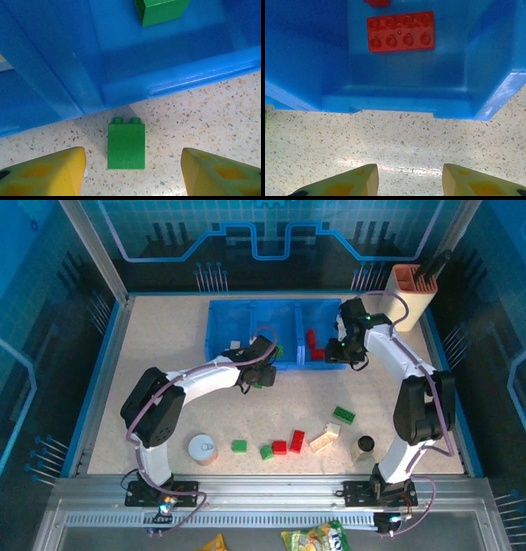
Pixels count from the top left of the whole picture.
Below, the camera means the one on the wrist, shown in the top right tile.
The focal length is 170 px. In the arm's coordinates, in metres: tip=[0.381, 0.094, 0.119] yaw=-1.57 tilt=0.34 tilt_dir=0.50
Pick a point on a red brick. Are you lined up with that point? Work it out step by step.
Red brick: at (400, 31)
Going straight down, the gripper lands at: (425, 124)
Offset right in the picture ≈ -0.021 m
Offset up in the picture ≈ 0.094 m
Picture right, in the arm's axes = (cos(yaw), sin(yaw)) = (cos(-1.57), sin(-1.57)) = (0.001, -1.000)
Picture up, in the arm's axes = (-sin(yaw), cos(yaw)) = (1.000, 0.001)
Move = offset right * picture right + offset up * picture up = -0.021 * (0.001, -1.000) + 0.094 * (1.000, 0.001) = (0.094, 0.021) m
Target = tip + move = (0.381, 0.094) + (0.094, 0.021) = (0.475, 0.115) m
Distance to move = sqrt(0.094^2 + 0.021^2) = 0.096 m
Lined up (within 0.02 m)? 0.096 >= 0.02, so no
